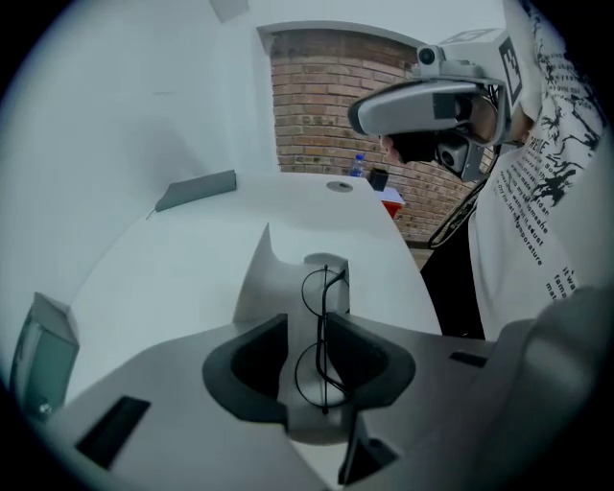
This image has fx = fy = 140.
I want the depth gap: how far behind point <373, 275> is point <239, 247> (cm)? approx. 3.3 cm
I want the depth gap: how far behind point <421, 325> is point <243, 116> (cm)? approx. 42.1 cm
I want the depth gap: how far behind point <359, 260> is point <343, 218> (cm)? approx. 6.9 cm
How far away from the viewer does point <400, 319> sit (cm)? approx. 13.0 cm
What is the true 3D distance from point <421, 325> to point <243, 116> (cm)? approx. 94.8 cm
